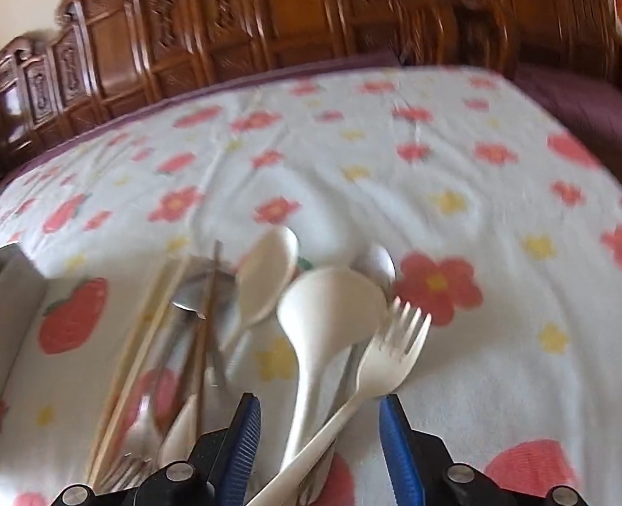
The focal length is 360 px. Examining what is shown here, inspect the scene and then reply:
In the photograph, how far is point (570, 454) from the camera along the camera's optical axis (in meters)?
0.113

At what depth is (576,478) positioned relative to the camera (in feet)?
0.339

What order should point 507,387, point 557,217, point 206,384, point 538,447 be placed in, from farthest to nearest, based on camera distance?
point 557,217
point 206,384
point 507,387
point 538,447

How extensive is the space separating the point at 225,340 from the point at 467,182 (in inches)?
8.65

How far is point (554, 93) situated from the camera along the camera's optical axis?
0.655 metres

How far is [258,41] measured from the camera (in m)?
1.067

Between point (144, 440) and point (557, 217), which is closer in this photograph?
point (144, 440)

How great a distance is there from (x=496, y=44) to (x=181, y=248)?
2.404ft

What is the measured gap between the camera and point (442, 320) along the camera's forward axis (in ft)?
0.596

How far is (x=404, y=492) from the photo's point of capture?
7.1cm

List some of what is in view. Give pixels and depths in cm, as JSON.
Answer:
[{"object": "cream fork", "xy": [380, 359], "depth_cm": 16.3}, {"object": "cream spoon", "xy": [264, 279], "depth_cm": 21.2}, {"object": "cream ladle", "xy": [326, 307], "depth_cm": 16.6}, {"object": "metal fork", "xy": [130, 465], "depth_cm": 14.6}, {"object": "metal spoon", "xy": [192, 297], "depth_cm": 21.1}]

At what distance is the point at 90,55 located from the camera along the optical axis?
3.607 feet

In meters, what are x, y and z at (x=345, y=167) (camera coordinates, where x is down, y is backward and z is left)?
(-0.076, -0.313, -0.030)

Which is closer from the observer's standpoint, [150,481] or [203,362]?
[150,481]

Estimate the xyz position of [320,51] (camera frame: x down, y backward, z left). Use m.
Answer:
(-0.679, -1.068, -0.026)

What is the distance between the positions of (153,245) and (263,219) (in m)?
0.097

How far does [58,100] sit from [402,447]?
175.4cm

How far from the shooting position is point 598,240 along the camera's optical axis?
20.4 cm
